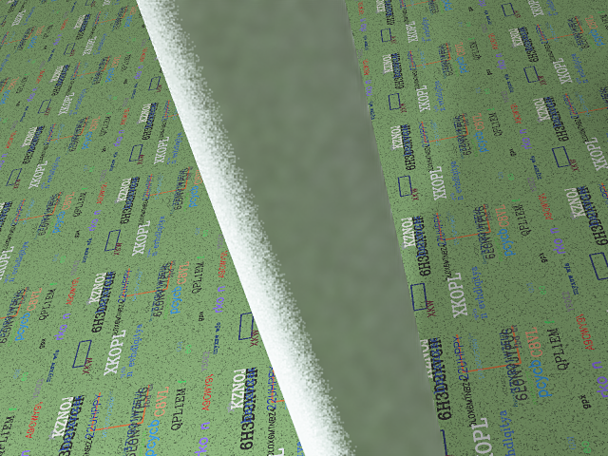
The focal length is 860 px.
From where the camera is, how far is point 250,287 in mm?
273

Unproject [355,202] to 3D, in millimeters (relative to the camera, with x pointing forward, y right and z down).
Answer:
(250, 15, -7)

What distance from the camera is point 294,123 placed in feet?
0.75

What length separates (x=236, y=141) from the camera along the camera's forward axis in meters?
0.23

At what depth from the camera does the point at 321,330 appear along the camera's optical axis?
270mm

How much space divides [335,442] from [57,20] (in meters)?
1.19

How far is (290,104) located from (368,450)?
13.9 centimetres

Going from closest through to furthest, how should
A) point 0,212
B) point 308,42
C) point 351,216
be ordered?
point 308,42
point 351,216
point 0,212

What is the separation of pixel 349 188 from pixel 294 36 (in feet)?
0.16

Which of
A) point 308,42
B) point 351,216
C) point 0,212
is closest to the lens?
point 308,42

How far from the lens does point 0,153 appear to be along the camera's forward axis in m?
1.09

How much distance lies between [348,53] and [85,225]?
2.424ft

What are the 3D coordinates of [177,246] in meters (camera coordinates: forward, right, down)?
(0.865, -0.126, 0.018)

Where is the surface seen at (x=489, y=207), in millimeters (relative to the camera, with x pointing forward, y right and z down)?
(794, 172, -19)

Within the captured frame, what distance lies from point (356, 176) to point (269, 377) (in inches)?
18.95

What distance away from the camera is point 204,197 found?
3.004 ft

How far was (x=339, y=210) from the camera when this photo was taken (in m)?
0.25

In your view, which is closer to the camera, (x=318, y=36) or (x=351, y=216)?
(x=318, y=36)

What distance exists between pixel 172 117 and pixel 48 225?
0.21m

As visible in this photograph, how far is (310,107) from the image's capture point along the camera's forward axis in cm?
22.8

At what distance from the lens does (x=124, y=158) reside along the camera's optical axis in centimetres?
101.1

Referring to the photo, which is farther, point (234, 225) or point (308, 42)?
point (234, 225)
